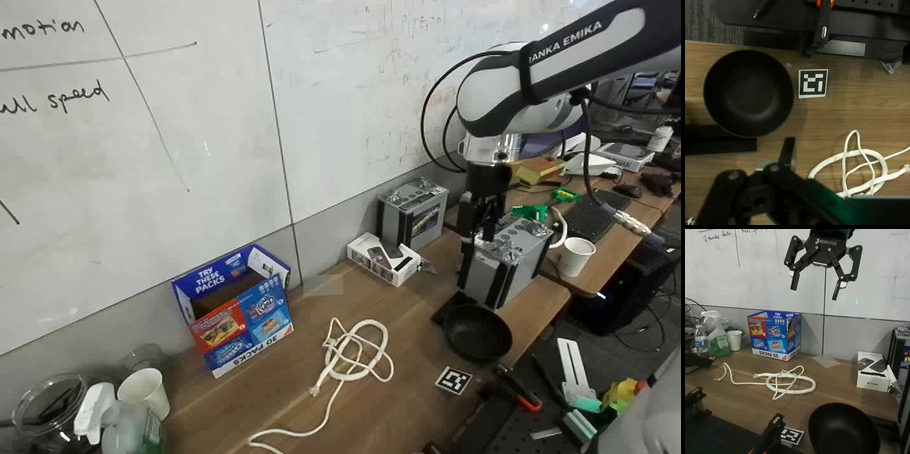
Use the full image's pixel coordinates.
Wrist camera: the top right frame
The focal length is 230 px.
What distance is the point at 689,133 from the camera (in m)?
0.514

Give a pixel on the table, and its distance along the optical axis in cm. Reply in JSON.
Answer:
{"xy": [895, 103], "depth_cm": 56.7}

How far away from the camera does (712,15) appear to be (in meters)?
1.227

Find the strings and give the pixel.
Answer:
(854, 152)

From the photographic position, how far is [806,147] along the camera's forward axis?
0.554 m

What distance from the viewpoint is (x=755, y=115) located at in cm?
52.9

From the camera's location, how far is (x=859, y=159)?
574mm

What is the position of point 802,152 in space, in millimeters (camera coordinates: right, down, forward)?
(12, 97, 555)

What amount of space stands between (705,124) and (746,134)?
0.112 meters

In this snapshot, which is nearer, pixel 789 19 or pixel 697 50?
pixel 789 19

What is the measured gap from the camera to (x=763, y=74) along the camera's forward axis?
520 mm

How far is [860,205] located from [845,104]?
48.1 centimetres

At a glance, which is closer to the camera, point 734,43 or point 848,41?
point 848,41

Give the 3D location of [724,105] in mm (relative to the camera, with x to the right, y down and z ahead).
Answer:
(-158, -14, 511)

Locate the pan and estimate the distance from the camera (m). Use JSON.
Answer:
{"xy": [748, 94], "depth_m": 0.523}

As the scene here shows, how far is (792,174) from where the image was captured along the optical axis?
11.0 centimetres

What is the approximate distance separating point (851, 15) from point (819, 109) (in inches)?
8.79

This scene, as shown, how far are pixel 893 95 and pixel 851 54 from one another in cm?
15.0

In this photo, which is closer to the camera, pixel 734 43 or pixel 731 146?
pixel 731 146

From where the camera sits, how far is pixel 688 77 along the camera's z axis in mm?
511
